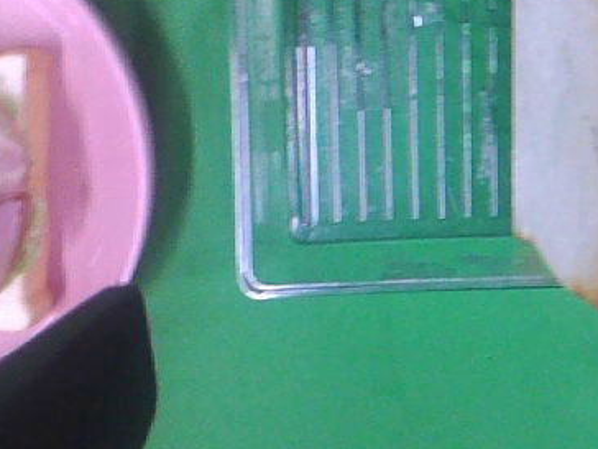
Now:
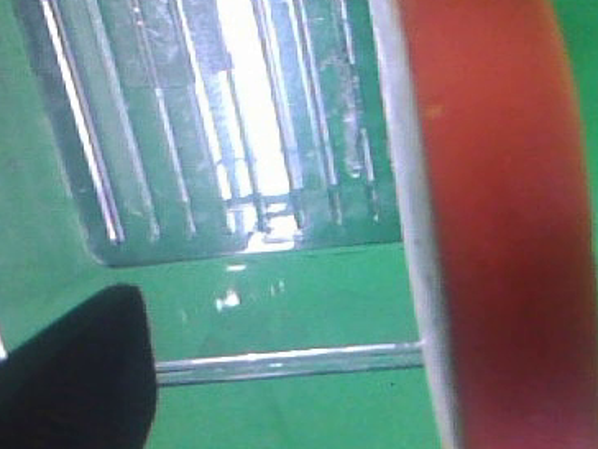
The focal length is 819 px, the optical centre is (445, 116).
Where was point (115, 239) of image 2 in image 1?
[311, 220]
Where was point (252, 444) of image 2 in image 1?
[381, 398]
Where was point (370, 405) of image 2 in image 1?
[476, 369]
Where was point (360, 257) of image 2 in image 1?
[483, 245]
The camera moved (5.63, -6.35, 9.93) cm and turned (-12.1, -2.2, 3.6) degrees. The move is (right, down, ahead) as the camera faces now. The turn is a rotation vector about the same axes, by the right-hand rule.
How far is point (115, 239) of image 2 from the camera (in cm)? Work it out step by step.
In image 1: (311, 220)
Lens distortion: small
Corrected for the turn = (311, 220) rotated by (12.1, 2.2, -3.6) degrees = (345, 53)
Shift in x = 345 - 115 = 230 px
Pixels from centre = 345 - 445 = -100 px
Depth = (focal length × move right - pixels from centre × move ahead) / shift = (819 × 5.63 - (-100) × 9.93) / 230 = (4610.97 - (-993)) / 230 = 5603.97 / 230 = 24.4 cm
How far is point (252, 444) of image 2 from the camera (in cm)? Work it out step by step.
In image 1: (381, 398)
Lens distortion: small
Corrected for the turn = (381, 398) rotated by (12.1, 2.2, -3.6) degrees = (427, 217)
Shift in y = 217 - 444 = -227 px
Pixels from centre = 217 - 116 = 101 px
Depth = (focal length × move down - pixels from centre × move ahead) / shift = (819 × (-6.35) - 101 × 9.93) / (-227) = (-5200.65 - 1002.93) / (-227) = -6203.58 / (-227) = 27.3 cm
